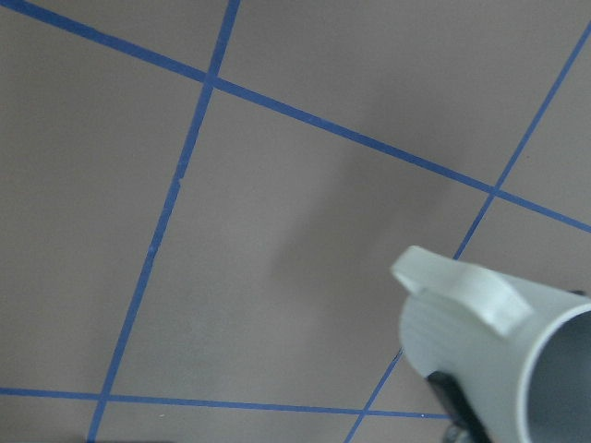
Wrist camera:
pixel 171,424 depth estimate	0.571 m.
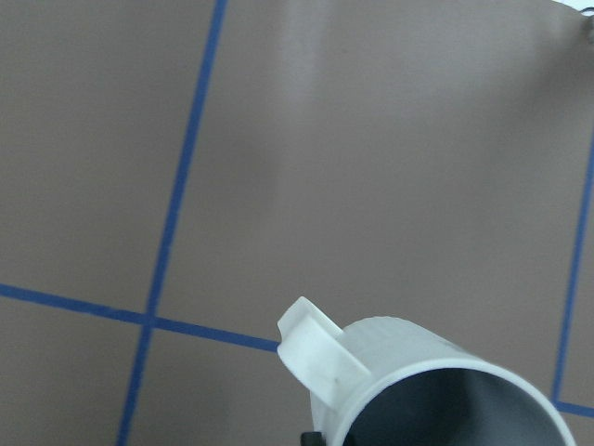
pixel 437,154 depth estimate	0.408 m.
